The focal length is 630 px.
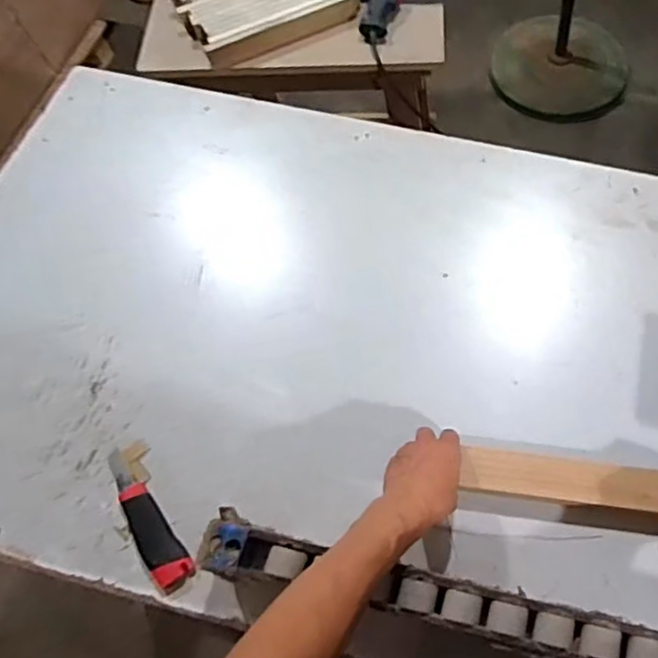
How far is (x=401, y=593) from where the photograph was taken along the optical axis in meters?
0.57

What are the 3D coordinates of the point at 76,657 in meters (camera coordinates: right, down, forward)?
(-0.570, 0.788, 1.698)

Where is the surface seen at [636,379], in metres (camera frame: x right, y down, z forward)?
(0.380, 0.062, 0.707)

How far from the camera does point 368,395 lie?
79.2 cm

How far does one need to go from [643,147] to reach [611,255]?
1268 millimetres

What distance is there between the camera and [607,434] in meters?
0.69

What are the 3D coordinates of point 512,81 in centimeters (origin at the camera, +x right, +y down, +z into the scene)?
(62.5, -83.5, 201.3)

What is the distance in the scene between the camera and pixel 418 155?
924mm

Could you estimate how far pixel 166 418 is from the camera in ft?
2.72

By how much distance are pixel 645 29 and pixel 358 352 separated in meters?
2.03

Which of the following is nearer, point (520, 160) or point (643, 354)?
point (643, 354)

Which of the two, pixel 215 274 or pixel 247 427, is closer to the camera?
pixel 247 427

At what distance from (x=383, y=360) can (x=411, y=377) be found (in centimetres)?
4.3

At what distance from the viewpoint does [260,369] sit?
32.30 inches

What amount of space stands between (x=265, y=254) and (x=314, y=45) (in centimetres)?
62.7

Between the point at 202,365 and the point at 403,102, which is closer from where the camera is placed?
the point at 202,365

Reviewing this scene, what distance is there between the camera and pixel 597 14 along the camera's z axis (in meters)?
2.19

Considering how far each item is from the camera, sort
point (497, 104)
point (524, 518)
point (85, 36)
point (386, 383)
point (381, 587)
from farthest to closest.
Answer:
point (85, 36) → point (497, 104) → point (386, 383) → point (524, 518) → point (381, 587)

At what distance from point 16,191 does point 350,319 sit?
530 mm

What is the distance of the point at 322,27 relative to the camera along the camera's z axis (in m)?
1.29

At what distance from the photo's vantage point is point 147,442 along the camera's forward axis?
823 millimetres

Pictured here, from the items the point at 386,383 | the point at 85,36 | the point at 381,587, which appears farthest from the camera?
the point at 85,36

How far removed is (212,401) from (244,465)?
90 mm
